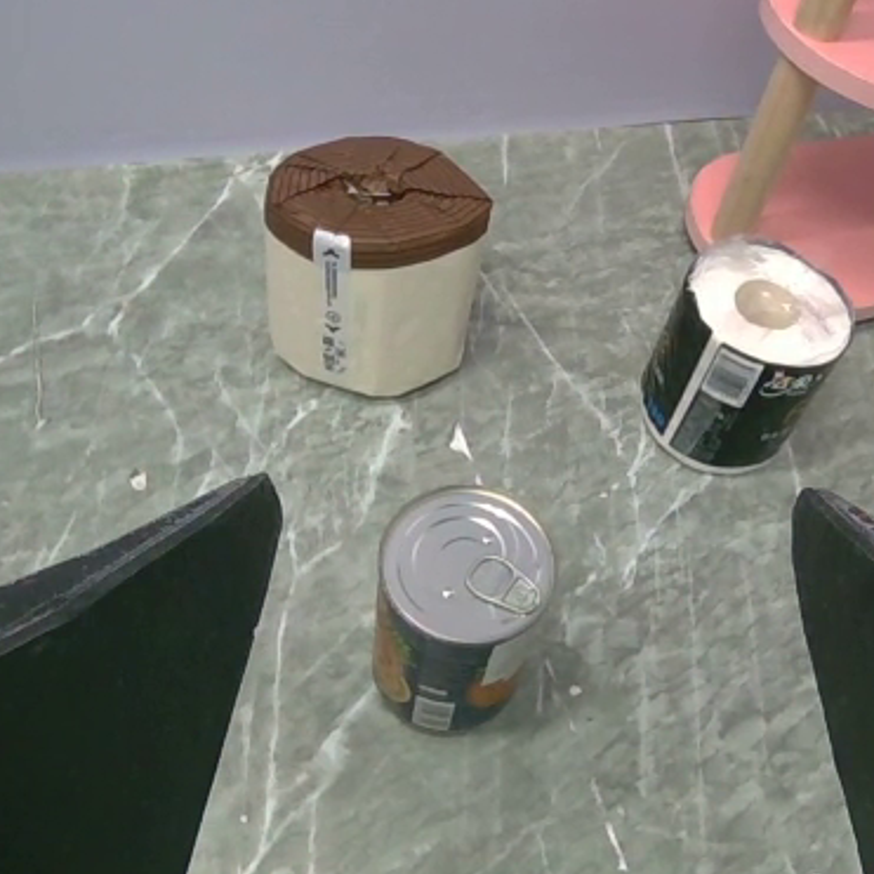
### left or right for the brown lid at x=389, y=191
Left

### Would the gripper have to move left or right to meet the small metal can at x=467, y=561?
Left

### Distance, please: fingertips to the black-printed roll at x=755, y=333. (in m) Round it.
0.38 meters

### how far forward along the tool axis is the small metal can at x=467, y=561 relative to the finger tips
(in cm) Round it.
11 centimeters

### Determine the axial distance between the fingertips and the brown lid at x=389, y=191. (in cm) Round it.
33 centimeters

